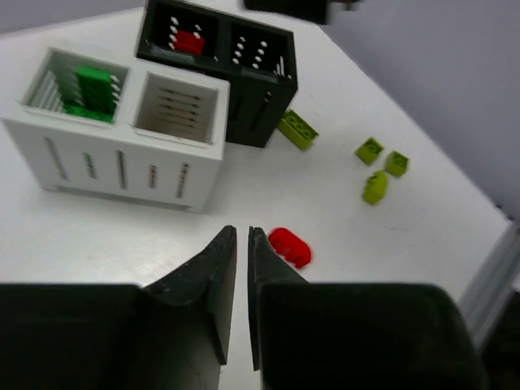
What's the z-distance of the white container at <159, 152> from the camera, in mm? No need to be exact. Say it as you would aloud.
Two hundred ninety-eight millimetres

The green lego at <293, 126> - right of the hand or not? Yes or no?
Yes

What forward advance puts the fingertips level with the green lego at <293, 126>, in mm? No need to be exact. Say it as you would aloud.
Three hundred twenty-eight millimetres

Where's the red lego at <286, 243> relative to the claw, left or right?
Right

Would a move to the left bring the gripper in line with the white container at <159, 152>? Yes or no?
Yes

Measure the gap from the fingertips to the black container at <248, 53>. [mm] No need to be exact. Say it as you would aloud.
Three hundred sixty-eight millimetres

